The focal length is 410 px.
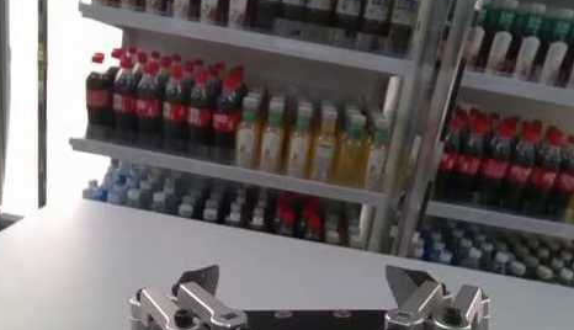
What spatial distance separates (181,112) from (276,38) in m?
0.32

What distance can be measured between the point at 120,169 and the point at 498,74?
1.17 m

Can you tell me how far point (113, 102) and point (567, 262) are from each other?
1.42m

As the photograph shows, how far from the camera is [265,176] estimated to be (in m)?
1.10

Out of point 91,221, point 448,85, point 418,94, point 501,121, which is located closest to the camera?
point 91,221

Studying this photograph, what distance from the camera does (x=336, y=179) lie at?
1138 mm

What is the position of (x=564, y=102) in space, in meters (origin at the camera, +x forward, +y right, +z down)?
(1.059, 0.718, -0.160)

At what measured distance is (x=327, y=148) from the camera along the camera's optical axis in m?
1.10

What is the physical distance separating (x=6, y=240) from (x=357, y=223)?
97.0cm

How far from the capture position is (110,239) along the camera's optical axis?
51.0 cm

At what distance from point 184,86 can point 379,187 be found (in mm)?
595

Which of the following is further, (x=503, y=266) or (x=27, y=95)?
(x=27, y=95)

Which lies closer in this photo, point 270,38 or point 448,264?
point 270,38

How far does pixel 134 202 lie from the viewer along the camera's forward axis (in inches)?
45.36

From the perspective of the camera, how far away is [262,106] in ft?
3.78

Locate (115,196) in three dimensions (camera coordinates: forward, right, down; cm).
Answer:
(119.8, -51.2, 9.4)

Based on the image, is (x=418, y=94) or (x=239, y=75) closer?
(x=418, y=94)

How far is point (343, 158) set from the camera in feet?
3.68

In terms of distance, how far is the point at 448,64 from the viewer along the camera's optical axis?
92.7cm

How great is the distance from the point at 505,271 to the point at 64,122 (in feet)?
5.67

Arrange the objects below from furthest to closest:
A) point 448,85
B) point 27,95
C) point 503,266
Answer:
point 27,95 > point 503,266 > point 448,85

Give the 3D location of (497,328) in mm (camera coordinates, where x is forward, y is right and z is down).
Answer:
(474, 247, 191)

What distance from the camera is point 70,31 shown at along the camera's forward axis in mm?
1602
